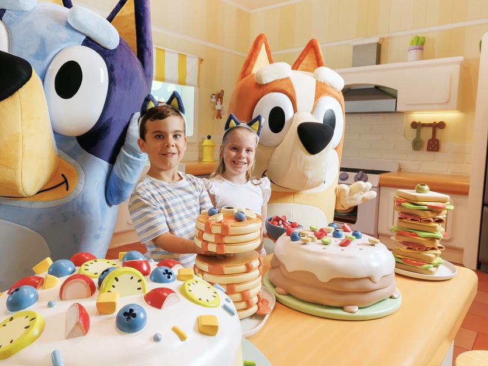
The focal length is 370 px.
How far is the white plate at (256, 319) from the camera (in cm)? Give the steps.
Edges: (272, 291), (243, 336)
True size parallel to the image plane ≈ 8.9 cm
Size in the image = sqrt((272 - 243)^2 + (336 - 291)^2) = 54 px
Depth = focal length * true size / size in the image = 370 * 8.9 / 54 = 61.0 cm
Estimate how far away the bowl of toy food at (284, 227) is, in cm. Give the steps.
Edges: (265, 227), (303, 227)
True size parallel to the image plane ≈ 9.9 cm
Size in the image = 303 - 265 = 38 px
Depth = focal length * true size / size in the image = 370 * 9.9 / 38 = 96.4 cm
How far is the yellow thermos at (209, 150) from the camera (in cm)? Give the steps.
Edges: (208, 134), (208, 162)
True size parallel to the image plane ≈ 26.8 cm
Size in the image = 162 - 134 = 28 px
Depth = focal length * true size / size in the image = 370 * 26.8 / 28 = 354.1 cm
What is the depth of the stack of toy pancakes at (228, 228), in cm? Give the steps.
Edges: (195, 231), (262, 231)
True size parallel to the image plane ≈ 10.8 cm
Size in the image = 262 - 195 = 67 px
Depth = focal length * true size / size in the image = 370 * 10.8 / 67 = 59.6 cm
